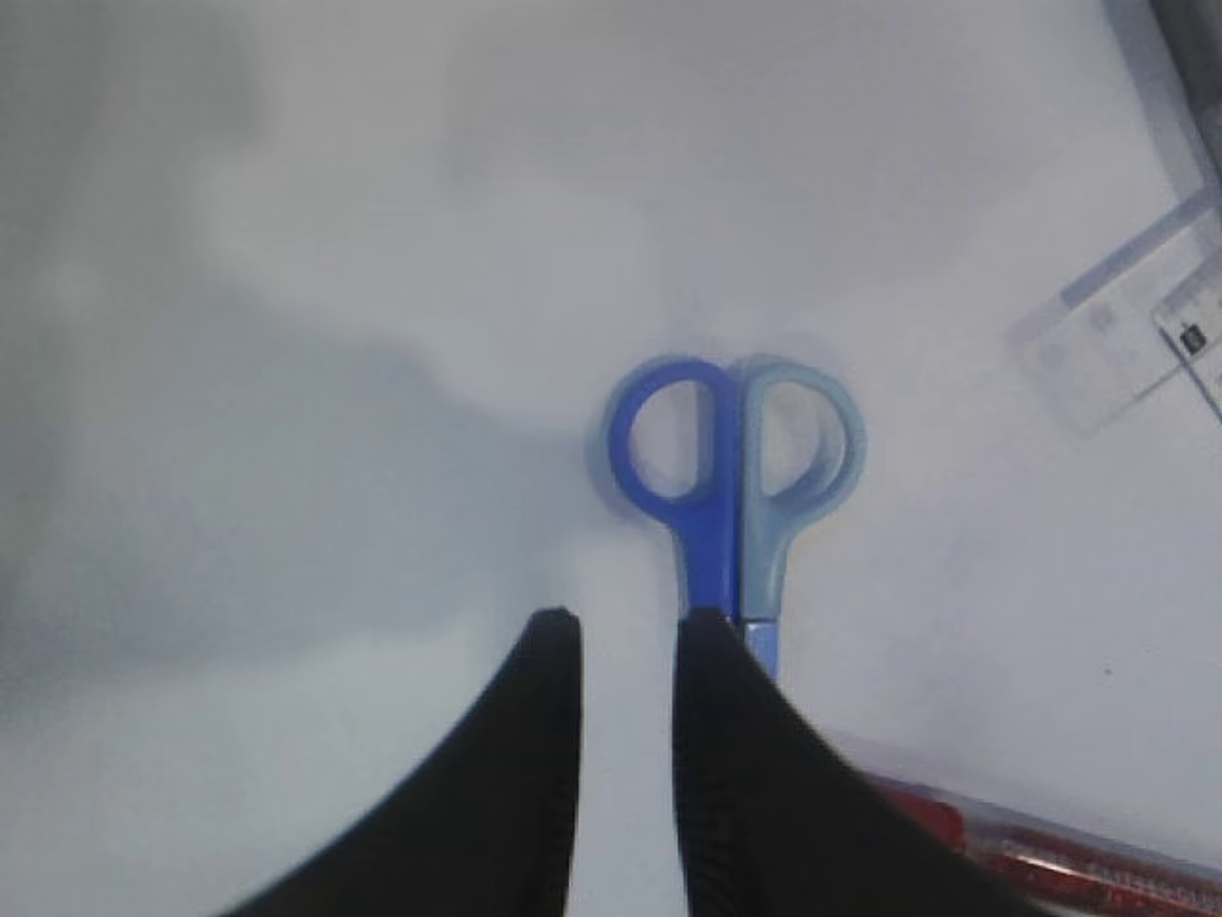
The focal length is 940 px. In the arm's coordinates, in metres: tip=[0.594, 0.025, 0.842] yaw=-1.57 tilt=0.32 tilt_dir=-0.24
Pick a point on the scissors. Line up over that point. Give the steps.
Scissors: at (736, 530)
Going straight down, the gripper lands at: (594, 555)
Gap right in the picture ≈ 0.029 m
Gap up in the picture ≈ 0.006 m
Picture right, in the arm's axes = (cos(yaw), sin(yaw)) = (cos(-1.57), sin(-1.57)) = (0.001, -1.000)
Picture up, in the arm's axes = (-sin(yaw), cos(yaw)) = (1.000, 0.001)
Move = gap right × picture right + gap up × picture up = 0.029 × (0.001, -1.000) + 0.006 × (1.000, 0.001) = (0.006, -0.029) m
Goal = tip + move = (0.594, 0.025) + (0.006, -0.029) = (0.600, -0.004) m
Distance to move = √(0.006² + (-0.029)²) = 0.030 m
Lined up to begin with (within 0.02 m)? 0.030 ≥ 0.02, so no
